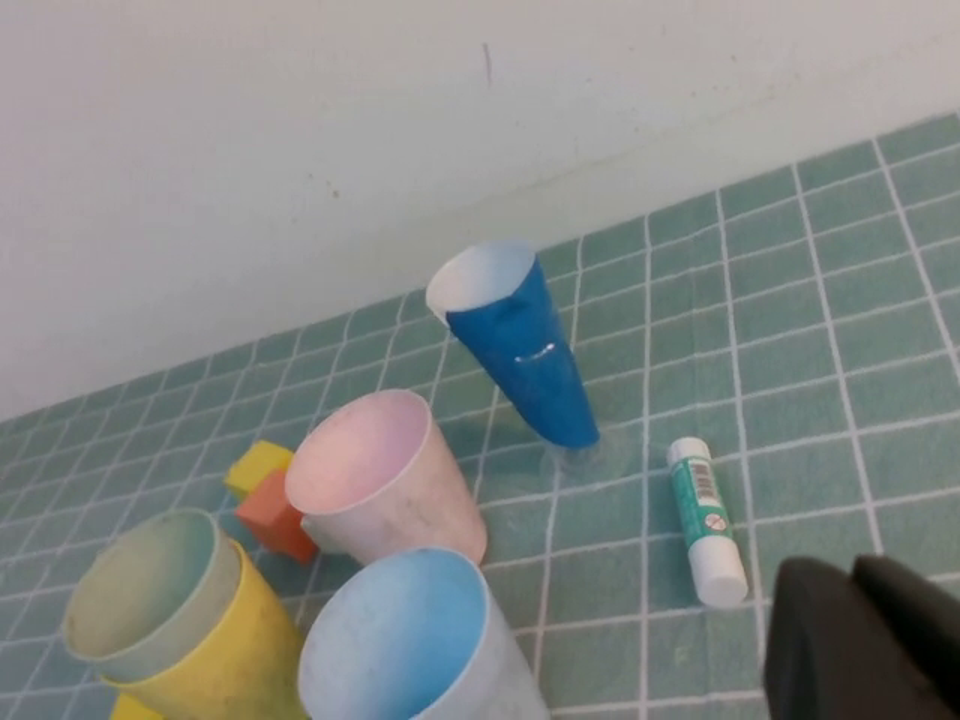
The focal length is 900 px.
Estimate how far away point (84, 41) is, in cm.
63.7
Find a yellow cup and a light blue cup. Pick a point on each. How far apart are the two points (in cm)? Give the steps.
Yellow cup: pixel (237, 675), depth ≈ 39.2 cm
Light blue cup: pixel (411, 641), depth ≈ 37.2 cm
Offset in the image plane ≈ 7.8 cm
Depth offset = 39.2 - 37.2 = 2.0 cm
Total distance = sqrt(offset in the image plane^2 + depth offset^2) = sqrt(7.8^2 + 2.0^2) = 8.1 cm
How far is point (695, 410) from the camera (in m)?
0.471
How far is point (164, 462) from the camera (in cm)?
70.2
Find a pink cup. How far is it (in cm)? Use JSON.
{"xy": [398, 503], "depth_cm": 39.9}
